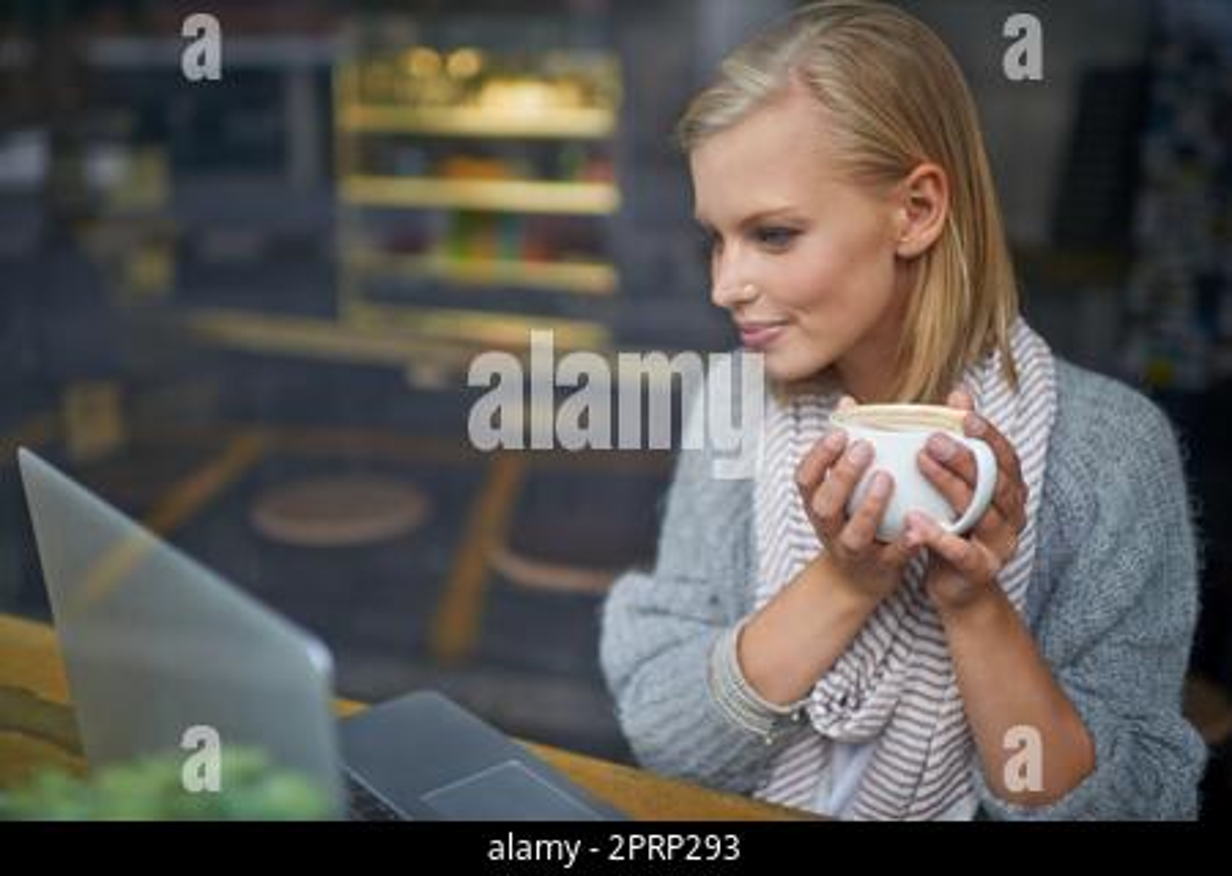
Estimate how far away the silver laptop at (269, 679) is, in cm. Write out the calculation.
Edges: (19, 460), (620, 819)
True span: about 34.5 cm
Apparent span = sqrt((620 - 19)^2 + (819 - 460)^2) = 700 px
Focal length: about 1400 px
Depth = focal length * true span / apparent span = 1400 * 34.5 / 700 = 69.0 cm
